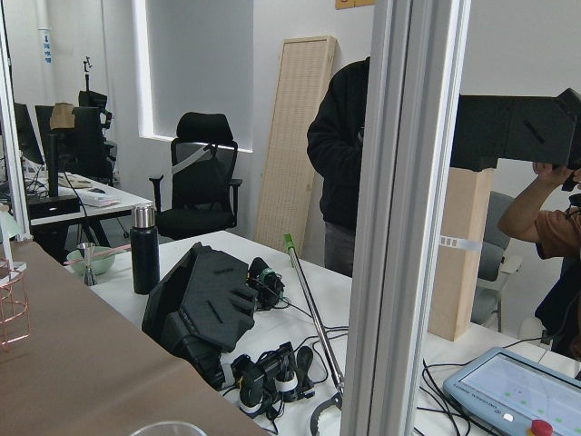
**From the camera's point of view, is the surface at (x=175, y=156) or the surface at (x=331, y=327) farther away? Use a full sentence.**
Depth comparison of the surface at (x=331, y=327) and the surface at (x=175, y=156): the farther is the surface at (x=175, y=156).

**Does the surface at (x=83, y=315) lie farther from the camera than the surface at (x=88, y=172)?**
No

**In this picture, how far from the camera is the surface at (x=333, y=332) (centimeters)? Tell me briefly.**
The depth of the surface at (x=333, y=332) is 98.2 centimetres.

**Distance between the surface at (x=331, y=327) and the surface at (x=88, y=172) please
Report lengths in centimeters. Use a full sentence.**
The real-world distance between the surface at (x=331, y=327) and the surface at (x=88, y=172) is approximately 150.2 centimetres.

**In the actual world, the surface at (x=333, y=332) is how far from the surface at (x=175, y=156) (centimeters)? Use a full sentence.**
The Euclidean distance from the surface at (x=333, y=332) to the surface at (x=175, y=156) measures 254.3 centimetres.

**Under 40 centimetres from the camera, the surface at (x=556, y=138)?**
No

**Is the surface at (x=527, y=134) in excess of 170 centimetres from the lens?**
No

